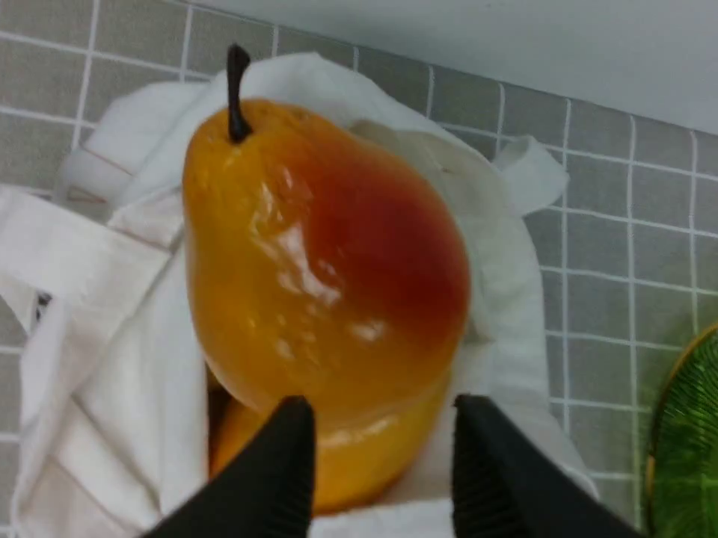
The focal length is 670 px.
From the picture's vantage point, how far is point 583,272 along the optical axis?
42.1cm

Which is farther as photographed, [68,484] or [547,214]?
[547,214]

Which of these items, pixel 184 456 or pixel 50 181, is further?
pixel 50 181

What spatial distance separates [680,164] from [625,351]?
14.0 centimetres

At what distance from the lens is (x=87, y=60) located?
1.205ft

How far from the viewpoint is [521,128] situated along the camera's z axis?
0.432 metres

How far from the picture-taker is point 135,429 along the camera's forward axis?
0.745 ft

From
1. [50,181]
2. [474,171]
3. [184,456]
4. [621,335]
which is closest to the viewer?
[184,456]

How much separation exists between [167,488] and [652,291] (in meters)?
0.334

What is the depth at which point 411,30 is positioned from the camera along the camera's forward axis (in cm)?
40.5

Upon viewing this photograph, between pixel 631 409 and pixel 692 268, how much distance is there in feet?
0.351

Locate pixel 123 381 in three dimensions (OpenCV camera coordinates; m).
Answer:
(-0.080, 0.038, 0.231)

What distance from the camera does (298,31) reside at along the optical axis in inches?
16.00

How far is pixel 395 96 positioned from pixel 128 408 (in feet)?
0.850

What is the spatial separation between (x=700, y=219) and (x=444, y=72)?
0.656 feet

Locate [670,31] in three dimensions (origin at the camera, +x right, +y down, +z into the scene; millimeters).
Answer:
(178, -136, 385)

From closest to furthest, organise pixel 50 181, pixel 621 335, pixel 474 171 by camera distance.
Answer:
pixel 474 171
pixel 50 181
pixel 621 335

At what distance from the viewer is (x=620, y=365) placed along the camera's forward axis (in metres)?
0.413

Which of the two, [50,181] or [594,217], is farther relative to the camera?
[594,217]

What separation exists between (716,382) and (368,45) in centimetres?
30.5

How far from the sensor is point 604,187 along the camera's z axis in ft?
1.440

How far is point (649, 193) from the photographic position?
1.467ft

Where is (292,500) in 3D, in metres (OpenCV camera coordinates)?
(-0.009, 0.031, 0.091)
